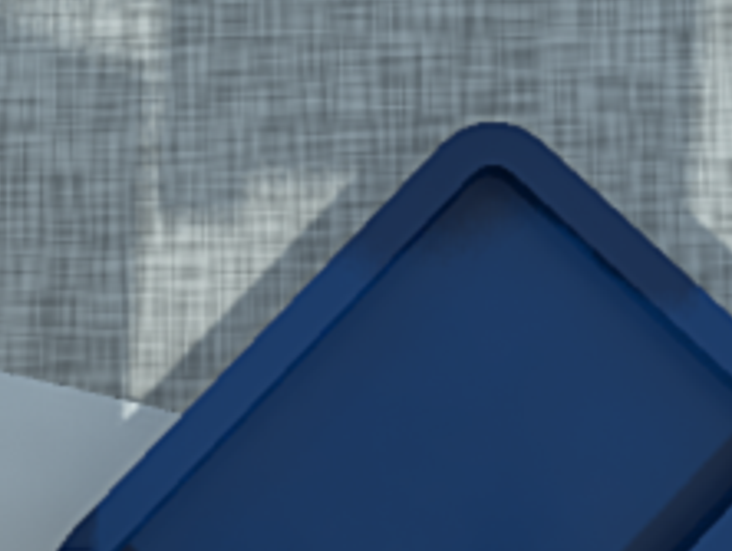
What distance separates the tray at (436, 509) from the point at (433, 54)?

Approximately 8.8 centimetres.

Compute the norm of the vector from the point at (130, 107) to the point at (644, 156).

About 10.1 centimetres, straight-line.

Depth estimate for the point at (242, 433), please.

It's 16.5 centimetres away.

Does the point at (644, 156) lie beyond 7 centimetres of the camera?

Yes.

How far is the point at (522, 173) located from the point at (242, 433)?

It's about 7.0 centimetres.

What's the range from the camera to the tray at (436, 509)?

About 16.0 centimetres from the camera.

